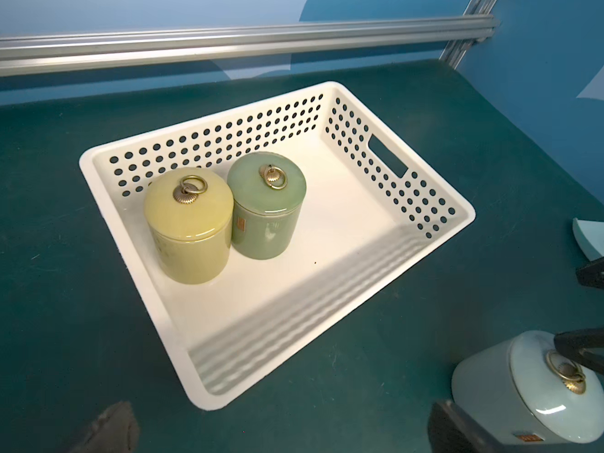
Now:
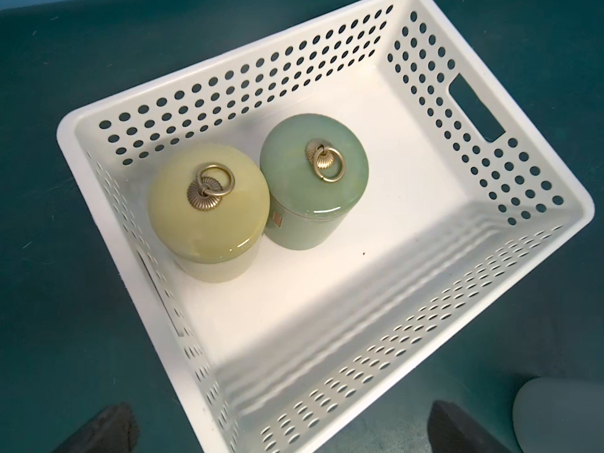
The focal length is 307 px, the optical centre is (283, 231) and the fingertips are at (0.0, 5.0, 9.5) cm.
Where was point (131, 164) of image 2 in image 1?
[129, 195]
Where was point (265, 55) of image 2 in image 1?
[232, 120]
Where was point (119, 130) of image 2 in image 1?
[124, 165]
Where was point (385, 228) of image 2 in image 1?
[332, 244]
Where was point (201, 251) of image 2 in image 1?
[182, 232]
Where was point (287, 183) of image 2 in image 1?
[246, 191]
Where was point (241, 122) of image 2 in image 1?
[216, 170]
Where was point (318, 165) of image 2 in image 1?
[268, 179]
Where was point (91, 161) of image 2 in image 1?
[103, 183]
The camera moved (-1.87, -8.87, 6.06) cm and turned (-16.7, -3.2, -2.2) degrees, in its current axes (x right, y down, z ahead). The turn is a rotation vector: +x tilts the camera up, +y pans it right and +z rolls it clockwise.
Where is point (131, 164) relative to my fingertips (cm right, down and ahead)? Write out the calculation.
Same point in image 1: (129, 195)
Lens distortion: small
Without the rotation = (129, 195) rotated by (16.7, 3.2, 2.2) degrees = (142, 94)
Disparity in y = 94 − 164 = -70 px
Pixels from centre = 94 − 231 = -137 px
Depth = (focal length × move down − pixels from centre × move ahead) ÷ disparity = (307 × (-8.87) − (-137) × 6.06) ÷ (-70) = (-2723.09 − (-830.22)) ÷ (-70) = -1892.87 ÷ (-70) = 27.0 cm
Right of the camera ≈ -13.4 cm
Down from the camera ≈ -5.6 cm
From the fingertips = (right, down, depth) − fingertips = (-13.4, -5.6, 27.0) − (0.0, 5.0, 9.5) = (-13.4, -10.6, 17.5) cm
If I closed now, would that point be between the fingertips? no
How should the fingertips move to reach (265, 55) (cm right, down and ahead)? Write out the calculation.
Same point in image 1: (232, 120)
Lens distortion: small
Without the rotation = (232, 120) rotated by (16.7, 3.2, 2.2) degrees = (249, 3)
Disparity in y = 3 − 55 = -52 px
Pixels from centre = 3 − 231 = -228 px
Depth = (focal length × move down − pixels from centre × move ahead) ÷ disparity = (307 × (-8.87) − (-228) × 6.06) ÷ (-52) = (-2723.09 − (-1381.68)) ÷ (-52) = -1341.41 ÷ (-52) = 25.8 cm
Right of the camera ≈ -1.5 cm
Down from the camera ≈ -13.9 cm
From the fingertips = (right, down, depth) − fingertips = (-1.5, -13.9, 25.8) − (0.0, 5.0, 9.5) = (-1.5, -18.9, 16.3) cm
If I closed now, would that point be between the fingertips? no
